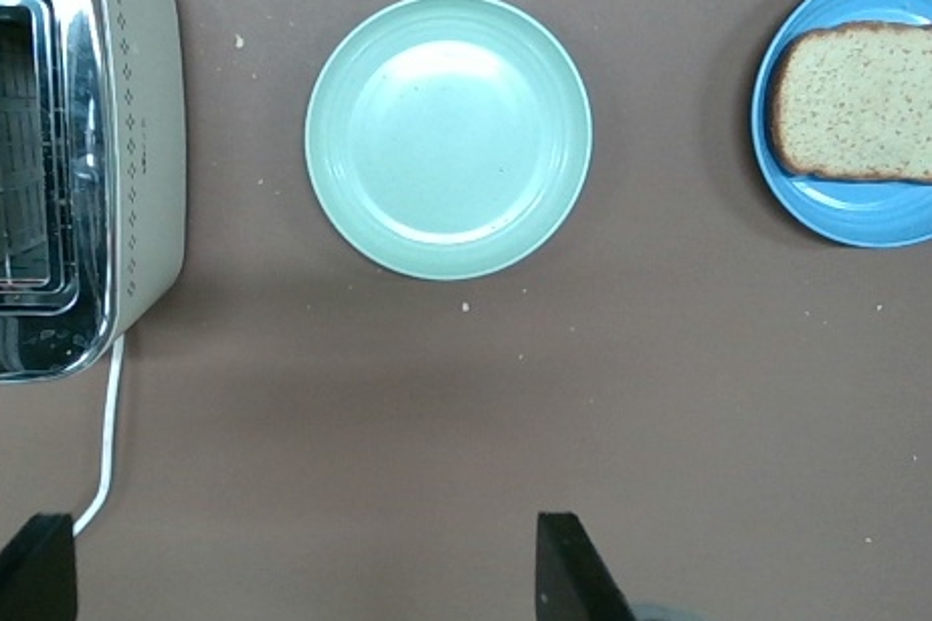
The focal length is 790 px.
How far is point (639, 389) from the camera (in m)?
0.601
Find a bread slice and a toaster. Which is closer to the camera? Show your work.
Bread slice: pixel (874, 98), depth ≈ 53.8 cm
Toaster: pixel (49, 21), depth ≈ 37.8 cm
Compare the depths: 37.8 < 53.8
Closer: toaster
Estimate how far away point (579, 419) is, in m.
0.606
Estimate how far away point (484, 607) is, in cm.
63.5
